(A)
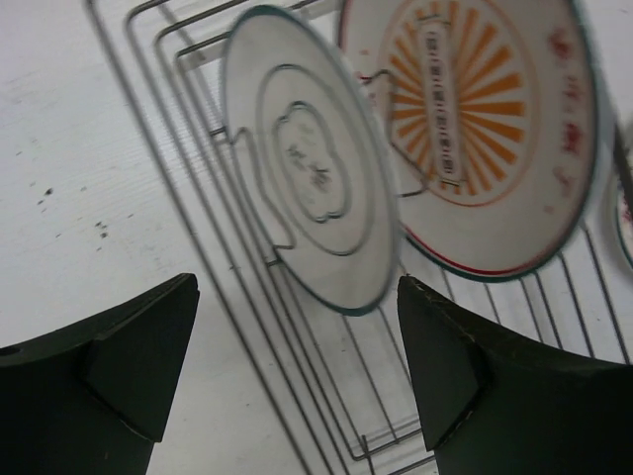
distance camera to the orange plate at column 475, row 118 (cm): 20.5
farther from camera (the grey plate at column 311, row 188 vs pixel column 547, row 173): grey plate at column 311, row 188
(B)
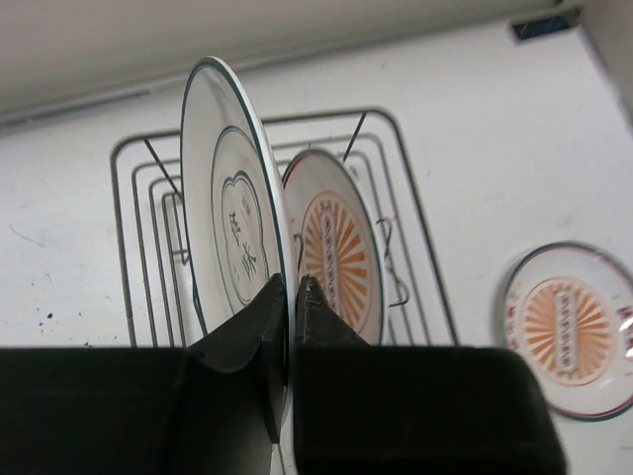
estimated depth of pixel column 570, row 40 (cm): 55.9
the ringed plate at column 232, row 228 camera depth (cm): 22.5
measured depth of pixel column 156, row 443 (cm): 3.6
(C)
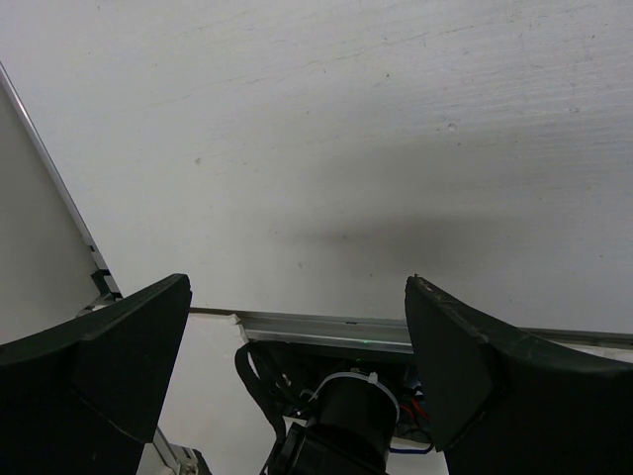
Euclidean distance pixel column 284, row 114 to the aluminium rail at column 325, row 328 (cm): 17.0
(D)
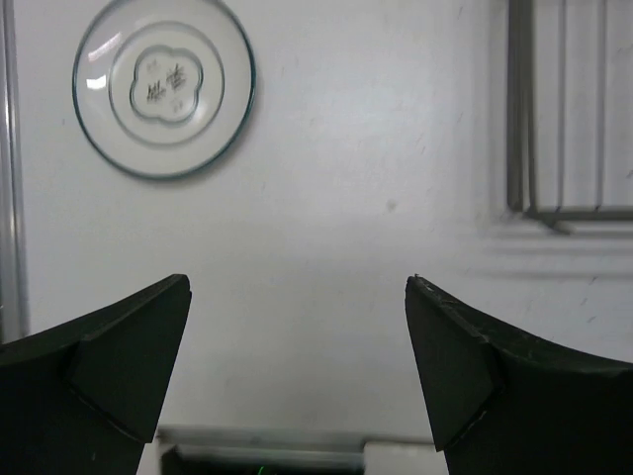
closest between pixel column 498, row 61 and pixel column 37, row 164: pixel column 498, row 61
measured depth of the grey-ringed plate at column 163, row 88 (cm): 37.8
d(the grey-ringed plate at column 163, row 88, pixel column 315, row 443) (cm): 37.5
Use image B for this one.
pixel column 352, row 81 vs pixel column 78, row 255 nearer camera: pixel column 78, row 255
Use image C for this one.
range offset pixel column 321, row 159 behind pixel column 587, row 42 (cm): 7.4
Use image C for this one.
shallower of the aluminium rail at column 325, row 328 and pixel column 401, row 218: pixel column 401, row 218
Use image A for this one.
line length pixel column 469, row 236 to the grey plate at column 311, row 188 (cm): 10.2
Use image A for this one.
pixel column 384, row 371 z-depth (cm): 35.3
